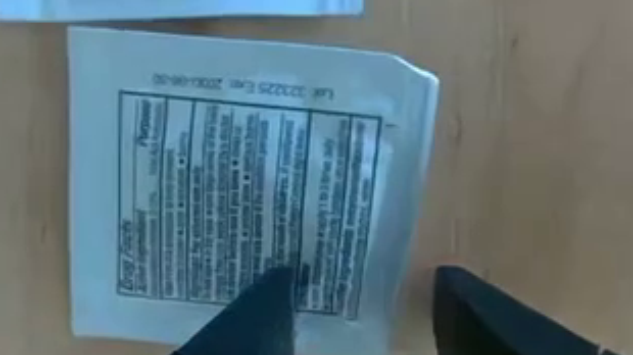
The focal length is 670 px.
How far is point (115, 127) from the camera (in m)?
0.10
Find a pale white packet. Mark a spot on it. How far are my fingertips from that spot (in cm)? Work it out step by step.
Where the fingertips would meet: at (382, 304), depth ≈ 10.9 cm
Pale white packet: at (250, 141), depth ≈ 10.5 cm
Ahead = object depth - fingertip depth = 10.5 - 10.9 = -0.4 cm
Right of the fingertips ≈ -2.1 cm
Down from the fingertips ≈ -2.6 cm
Distance = √(ahead² + right² + down²) = √((-0.4)² + (-2.1)² + (-2.6)²) = 3.4 cm
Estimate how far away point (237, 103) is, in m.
0.10
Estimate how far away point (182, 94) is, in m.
0.10
